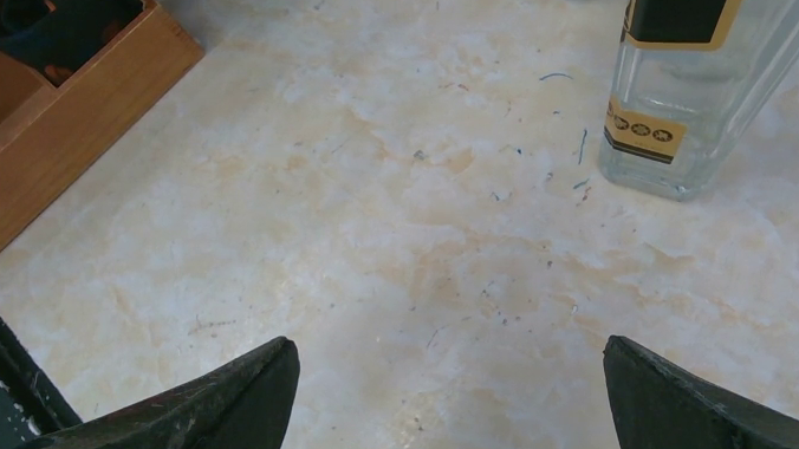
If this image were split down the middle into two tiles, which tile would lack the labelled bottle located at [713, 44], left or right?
left
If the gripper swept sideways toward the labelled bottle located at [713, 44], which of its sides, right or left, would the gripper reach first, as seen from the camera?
left
